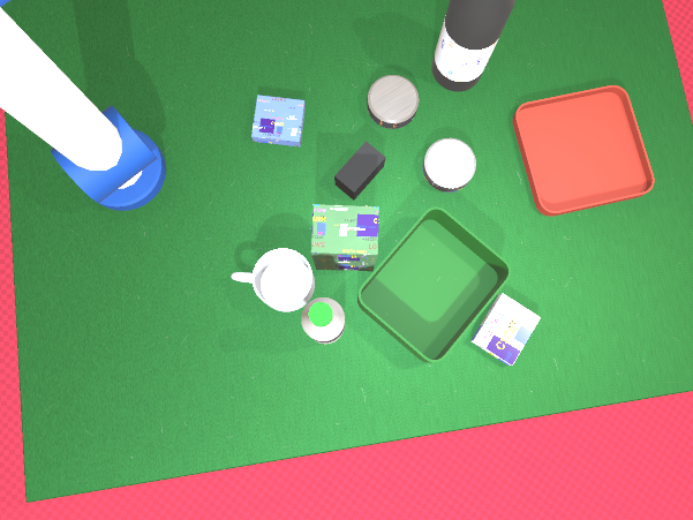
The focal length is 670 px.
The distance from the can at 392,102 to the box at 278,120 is 0.189 metres.
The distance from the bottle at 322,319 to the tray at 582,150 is 0.572 metres.
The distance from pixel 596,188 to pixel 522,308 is 0.249 metres.
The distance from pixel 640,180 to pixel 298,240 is 0.585 metres.
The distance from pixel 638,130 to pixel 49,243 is 0.979 metres.
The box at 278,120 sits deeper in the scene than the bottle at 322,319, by 0.253 metres.
